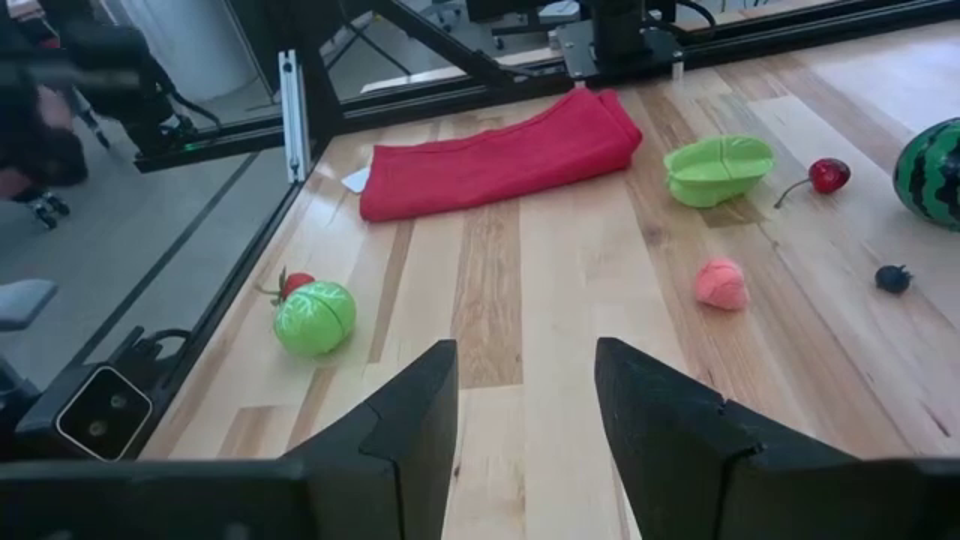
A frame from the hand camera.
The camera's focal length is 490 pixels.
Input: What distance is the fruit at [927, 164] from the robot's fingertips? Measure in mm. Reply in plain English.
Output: The distance from the fingertips to the fruit at [927, 164] is 303mm.
